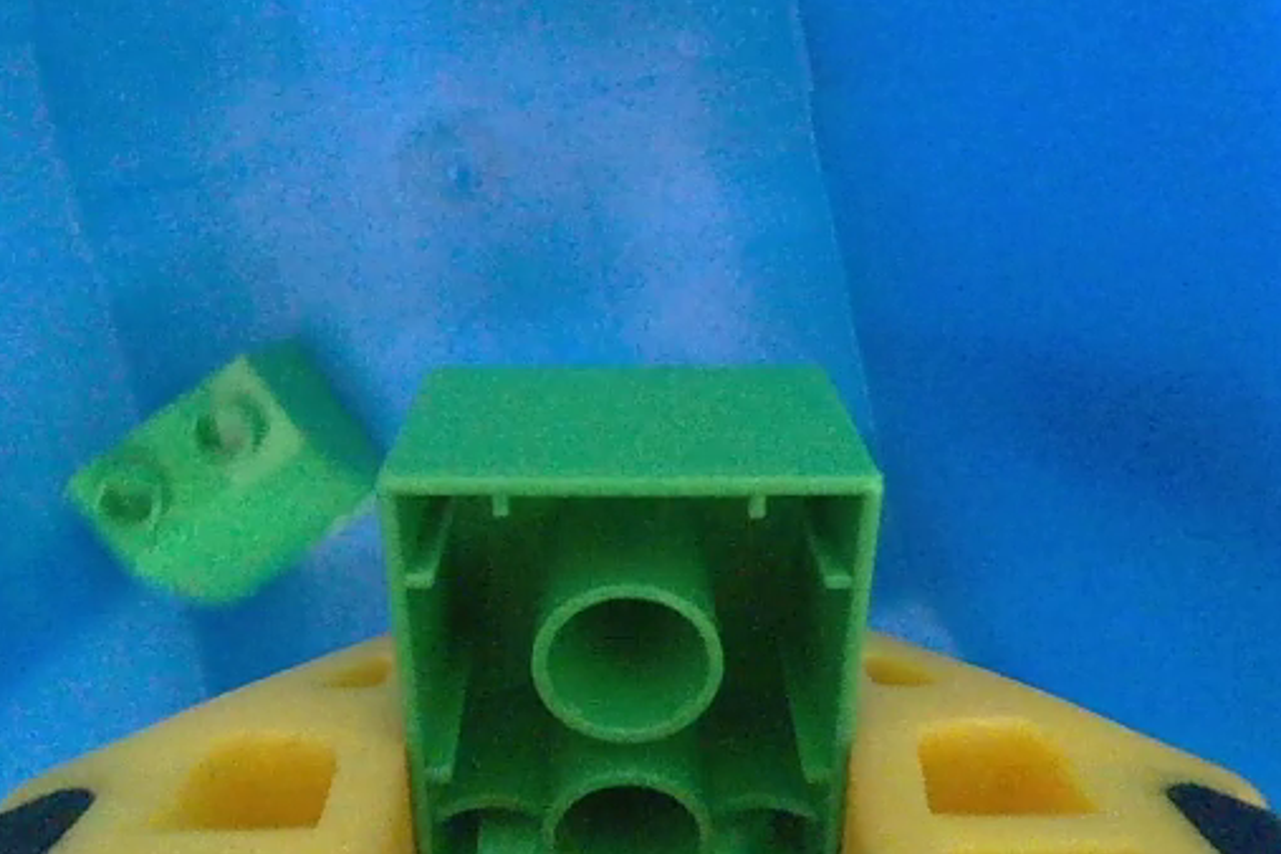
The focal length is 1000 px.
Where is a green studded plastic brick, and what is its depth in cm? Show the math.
Location: (632, 541)
Endpoints: (397, 643), (862, 643)
Size in pixels = 862 - 397 = 465 px
True size ≈ 3.2 cm
Depth = focal length · true size / size in pixels = 1000 · 3.2 / 465 = 6.9 cm
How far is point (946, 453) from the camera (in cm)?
14.9
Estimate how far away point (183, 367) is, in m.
0.168
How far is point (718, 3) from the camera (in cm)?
17.0
